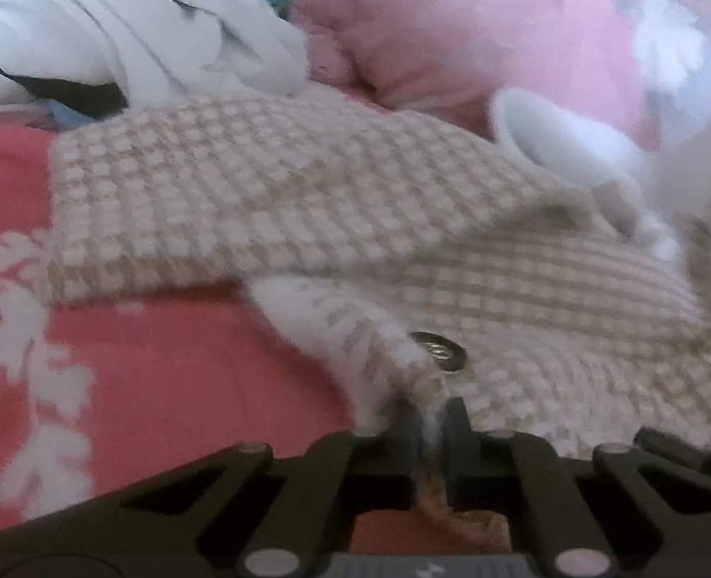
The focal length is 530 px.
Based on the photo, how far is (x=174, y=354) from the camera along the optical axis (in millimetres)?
175

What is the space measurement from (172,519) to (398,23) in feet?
1.432

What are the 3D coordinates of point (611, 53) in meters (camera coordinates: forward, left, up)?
(0.422, -0.237, 0.227)

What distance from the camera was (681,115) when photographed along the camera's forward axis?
45.3 centimetres

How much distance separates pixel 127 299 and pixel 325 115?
0.498 feet

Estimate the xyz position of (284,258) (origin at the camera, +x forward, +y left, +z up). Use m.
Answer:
(0.214, 0.029, 0.012)

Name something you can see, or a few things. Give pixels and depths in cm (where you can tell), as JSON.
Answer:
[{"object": "red flowered bedspread", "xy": [72, 355], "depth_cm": 15.6}, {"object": "checked beige-and-white jacket", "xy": [354, 200], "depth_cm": 24.2}, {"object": "dark button", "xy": [440, 352]}, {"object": "pink quilt", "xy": [495, 10], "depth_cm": 39.4}]

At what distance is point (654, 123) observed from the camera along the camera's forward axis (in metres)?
0.455

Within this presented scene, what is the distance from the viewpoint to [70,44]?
0.242 meters

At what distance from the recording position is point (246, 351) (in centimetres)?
18.9

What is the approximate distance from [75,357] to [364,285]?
12.3 centimetres

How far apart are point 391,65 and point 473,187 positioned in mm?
252

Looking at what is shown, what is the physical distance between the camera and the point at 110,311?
0.581ft

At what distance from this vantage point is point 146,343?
17.3 centimetres

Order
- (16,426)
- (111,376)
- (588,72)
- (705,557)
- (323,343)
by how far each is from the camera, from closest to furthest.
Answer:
1. (705,557)
2. (16,426)
3. (111,376)
4. (323,343)
5. (588,72)

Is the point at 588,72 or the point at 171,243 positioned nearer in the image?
the point at 171,243

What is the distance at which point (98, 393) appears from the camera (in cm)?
15.0

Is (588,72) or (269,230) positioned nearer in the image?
(269,230)
